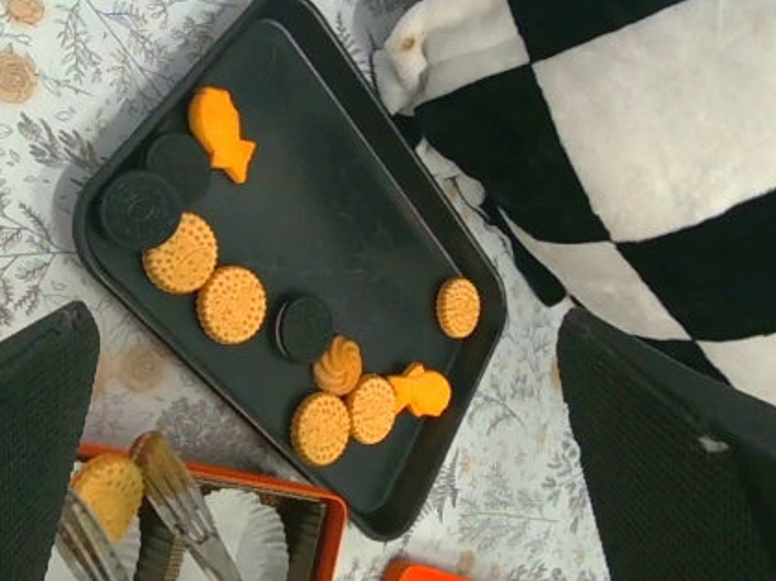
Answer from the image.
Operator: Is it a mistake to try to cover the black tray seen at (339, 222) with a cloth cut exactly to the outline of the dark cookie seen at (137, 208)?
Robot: Yes
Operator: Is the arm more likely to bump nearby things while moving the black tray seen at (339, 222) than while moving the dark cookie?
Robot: Yes
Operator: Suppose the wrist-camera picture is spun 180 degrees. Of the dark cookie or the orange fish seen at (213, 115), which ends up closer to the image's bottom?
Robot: The orange fish
